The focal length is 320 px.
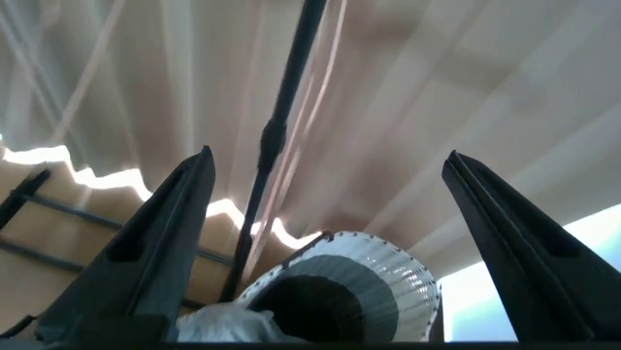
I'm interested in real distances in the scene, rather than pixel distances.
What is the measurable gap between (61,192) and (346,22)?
102.8cm

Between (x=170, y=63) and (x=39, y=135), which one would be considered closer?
(x=170, y=63)

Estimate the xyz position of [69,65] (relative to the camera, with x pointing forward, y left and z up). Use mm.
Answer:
(712, 548, 253)

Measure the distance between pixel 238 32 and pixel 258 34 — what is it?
0.041 meters

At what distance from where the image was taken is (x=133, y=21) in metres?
0.609

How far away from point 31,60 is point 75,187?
1.499 feet

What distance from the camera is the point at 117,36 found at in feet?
2.104

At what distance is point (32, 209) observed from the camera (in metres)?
0.969

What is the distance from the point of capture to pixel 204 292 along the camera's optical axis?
1.007m

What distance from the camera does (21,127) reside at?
92.6 centimetres

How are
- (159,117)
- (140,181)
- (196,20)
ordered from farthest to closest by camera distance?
(140,181), (159,117), (196,20)

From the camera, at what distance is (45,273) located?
910 mm

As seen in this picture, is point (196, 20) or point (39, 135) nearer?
point (196, 20)

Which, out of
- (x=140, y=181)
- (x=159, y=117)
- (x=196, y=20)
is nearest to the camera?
(x=196, y=20)

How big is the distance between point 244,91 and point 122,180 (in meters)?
0.625

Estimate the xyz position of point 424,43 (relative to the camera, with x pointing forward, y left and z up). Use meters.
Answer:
(0.607, -0.224, 0.257)

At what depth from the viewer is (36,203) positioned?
3.207 ft

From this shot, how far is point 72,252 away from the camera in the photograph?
95.2 cm

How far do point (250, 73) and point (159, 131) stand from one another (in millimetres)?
374

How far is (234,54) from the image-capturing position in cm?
65.4

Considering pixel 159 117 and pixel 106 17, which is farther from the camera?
pixel 159 117

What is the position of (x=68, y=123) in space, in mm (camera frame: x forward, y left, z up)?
(902, 696, 151)

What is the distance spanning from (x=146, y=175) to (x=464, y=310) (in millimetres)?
1163
